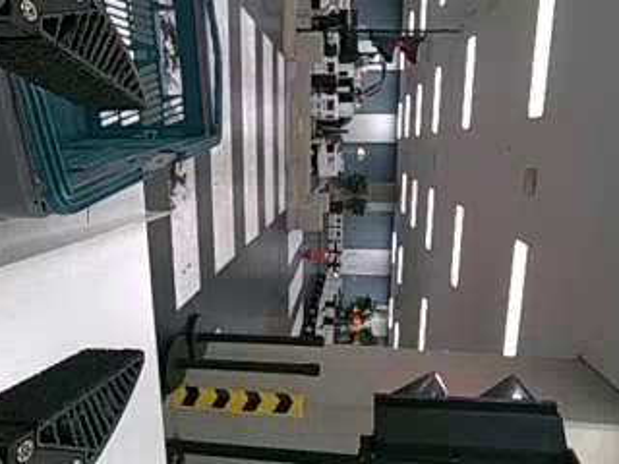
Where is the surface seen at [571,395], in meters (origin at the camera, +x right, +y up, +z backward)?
(1.563, -0.977, -2.516)

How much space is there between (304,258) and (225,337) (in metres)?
6.230

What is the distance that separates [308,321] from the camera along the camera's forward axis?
9.506m

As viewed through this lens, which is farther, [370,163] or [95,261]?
[370,163]

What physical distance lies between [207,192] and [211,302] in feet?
2.764

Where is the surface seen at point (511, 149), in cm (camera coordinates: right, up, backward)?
(211.2, 86.4, -440.8)

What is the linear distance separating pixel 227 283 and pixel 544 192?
9.301ft

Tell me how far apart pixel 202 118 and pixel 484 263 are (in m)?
5.195

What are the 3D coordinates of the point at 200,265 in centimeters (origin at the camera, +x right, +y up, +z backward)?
(-76.6, -23.6, -292.2)

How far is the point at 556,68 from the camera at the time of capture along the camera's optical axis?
345.6 centimetres

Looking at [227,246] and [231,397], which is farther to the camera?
[227,246]

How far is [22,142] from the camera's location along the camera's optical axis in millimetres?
201

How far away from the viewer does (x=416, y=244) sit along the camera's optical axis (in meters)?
10.236

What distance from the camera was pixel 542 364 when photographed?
2.884m

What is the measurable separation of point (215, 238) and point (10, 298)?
9.504ft

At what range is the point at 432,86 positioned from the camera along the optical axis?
28.488 feet

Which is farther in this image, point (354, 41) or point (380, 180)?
point (380, 180)

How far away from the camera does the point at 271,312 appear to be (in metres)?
5.607

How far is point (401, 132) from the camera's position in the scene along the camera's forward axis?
10.479 meters

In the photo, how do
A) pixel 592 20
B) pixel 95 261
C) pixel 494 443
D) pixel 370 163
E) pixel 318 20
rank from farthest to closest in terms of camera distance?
1. pixel 370 163
2. pixel 318 20
3. pixel 592 20
4. pixel 494 443
5. pixel 95 261

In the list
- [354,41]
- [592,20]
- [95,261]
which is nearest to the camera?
[95,261]

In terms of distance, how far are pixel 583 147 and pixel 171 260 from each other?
2.951m

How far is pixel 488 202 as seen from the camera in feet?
16.734
